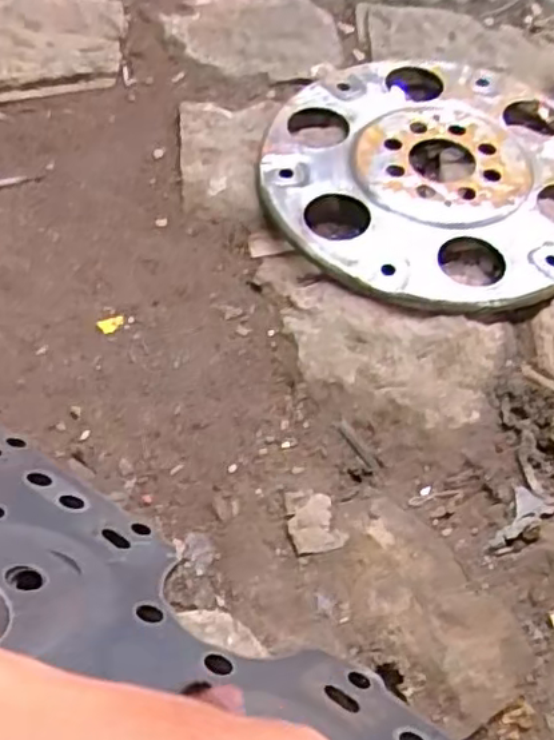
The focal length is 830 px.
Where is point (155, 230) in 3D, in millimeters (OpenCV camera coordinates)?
(-89, -102, 613)

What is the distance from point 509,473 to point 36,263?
0.355 meters

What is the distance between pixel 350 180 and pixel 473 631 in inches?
12.92

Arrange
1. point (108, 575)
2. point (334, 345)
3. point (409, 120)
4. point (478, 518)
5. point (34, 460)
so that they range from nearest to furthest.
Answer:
point (108, 575) < point (34, 460) < point (478, 518) < point (334, 345) < point (409, 120)

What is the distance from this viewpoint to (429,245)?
0.572 meters

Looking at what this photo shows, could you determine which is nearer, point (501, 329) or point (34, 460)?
point (34, 460)

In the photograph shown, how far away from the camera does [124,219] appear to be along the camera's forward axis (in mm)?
611

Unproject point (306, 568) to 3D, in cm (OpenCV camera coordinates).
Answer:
(1.6, 10.9, 45.2)

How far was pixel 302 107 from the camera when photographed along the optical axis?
2.168 feet

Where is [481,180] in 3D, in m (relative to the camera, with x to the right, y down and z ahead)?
(0.147, -0.136, 0.601)

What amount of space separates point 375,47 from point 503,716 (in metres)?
0.537

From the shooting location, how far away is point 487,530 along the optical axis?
47.0cm

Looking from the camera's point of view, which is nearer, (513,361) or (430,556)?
(430,556)

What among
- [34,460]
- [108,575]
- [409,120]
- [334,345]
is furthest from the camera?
[409,120]

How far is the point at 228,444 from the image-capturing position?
0.504 metres

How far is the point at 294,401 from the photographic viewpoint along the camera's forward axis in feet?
1.703

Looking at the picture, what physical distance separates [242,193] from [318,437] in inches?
8.28

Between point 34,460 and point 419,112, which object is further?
point 419,112

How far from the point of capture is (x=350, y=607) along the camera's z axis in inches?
17.23

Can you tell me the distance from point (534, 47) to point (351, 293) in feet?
1.064

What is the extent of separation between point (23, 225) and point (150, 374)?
0.547 feet

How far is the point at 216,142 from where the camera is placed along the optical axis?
64.9cm

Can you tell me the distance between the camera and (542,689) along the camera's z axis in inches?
16.77
